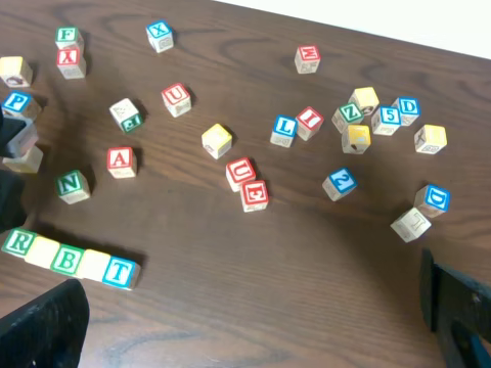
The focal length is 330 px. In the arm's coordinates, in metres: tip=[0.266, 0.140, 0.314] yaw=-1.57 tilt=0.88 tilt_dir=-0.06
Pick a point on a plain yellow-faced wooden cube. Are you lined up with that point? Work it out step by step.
Plain yellow-faced wooden cube: at (91, 270)
Spot straight below the gripper: (228, 331)
Error right in the picture ≈ -0.156 m
Error up in the picture ≈ 0.060 m
Picture right, in the arm's axes = (cos(yaw), sin(yaw)) = (cos(-1.57), sin(-1.57)) = (0.001, -1.000)
Picture up, in the arm's axes = (-sin(yaw), cos(yaw)) = (1.000, 0.001)
Move = error right · picture right + error up · picture up = -0.156 · (0.001, -1.000) + 0.060 · (1.000, 0.001) = (0.060, 0.156) m
Goal = tip + move = (0.266, 0.140) + (0.060, 0.156) = (0.326, 0.296) m
Distance to move = √(0.060² + 0.156²) = 0.167 m
Lined up (within 0.02 m)? 0.167 ≥ 0.02, so no
